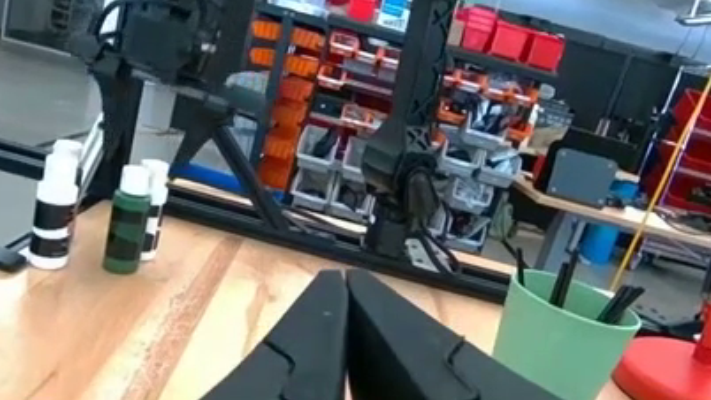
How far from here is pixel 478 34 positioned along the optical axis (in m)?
2.136

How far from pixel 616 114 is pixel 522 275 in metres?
4.559

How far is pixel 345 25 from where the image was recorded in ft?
7.548

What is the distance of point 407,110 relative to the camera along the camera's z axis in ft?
2.188

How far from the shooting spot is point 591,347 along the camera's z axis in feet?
1.269

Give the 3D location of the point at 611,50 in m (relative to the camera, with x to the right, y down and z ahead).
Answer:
(1.886, -1.118, 4.525)

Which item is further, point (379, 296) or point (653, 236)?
point (653, 236)

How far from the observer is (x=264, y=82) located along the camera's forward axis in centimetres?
256.3

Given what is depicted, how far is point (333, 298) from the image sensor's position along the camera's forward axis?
0.091 meters

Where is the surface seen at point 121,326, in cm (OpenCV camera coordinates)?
(-18.3, 9.9, 43.1)

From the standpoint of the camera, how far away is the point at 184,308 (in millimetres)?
485

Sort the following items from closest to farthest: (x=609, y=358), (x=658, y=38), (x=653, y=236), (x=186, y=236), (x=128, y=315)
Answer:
(x=609, y=358)
(x=128, y=315)
(x=186, y=236)
(x=653, y=236)
(x=658, y=38)

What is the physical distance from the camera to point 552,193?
2.214 meters

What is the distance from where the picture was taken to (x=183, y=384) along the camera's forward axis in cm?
38.6

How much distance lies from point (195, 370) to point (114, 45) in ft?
0.937

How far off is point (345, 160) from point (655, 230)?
116.3 centimetres

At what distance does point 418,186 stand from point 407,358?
618mm

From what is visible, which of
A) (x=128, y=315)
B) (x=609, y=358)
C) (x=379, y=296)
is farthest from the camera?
(x=128, y=315)

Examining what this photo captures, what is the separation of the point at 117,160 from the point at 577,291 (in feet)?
1.695

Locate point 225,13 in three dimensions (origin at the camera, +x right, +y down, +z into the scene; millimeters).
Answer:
(-116, -166, 499)

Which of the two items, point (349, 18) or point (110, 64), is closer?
point (110, 64)

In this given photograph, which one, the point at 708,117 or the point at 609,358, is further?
the point at 708,117

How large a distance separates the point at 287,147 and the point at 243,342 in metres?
2.110
